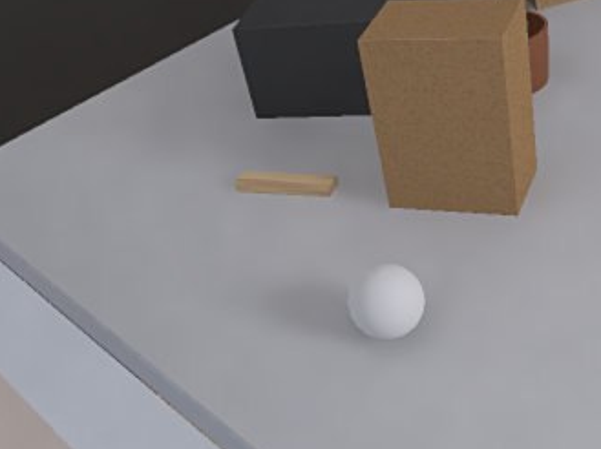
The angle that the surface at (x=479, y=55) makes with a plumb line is 0 deg.
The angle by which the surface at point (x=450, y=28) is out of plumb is 90 deg.
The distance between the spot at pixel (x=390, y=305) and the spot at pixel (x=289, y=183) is 19.6 cm.
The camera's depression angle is 34 deg.
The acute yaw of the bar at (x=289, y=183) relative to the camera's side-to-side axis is 23 deg.
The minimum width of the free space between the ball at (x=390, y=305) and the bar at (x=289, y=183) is 13.2 cm.
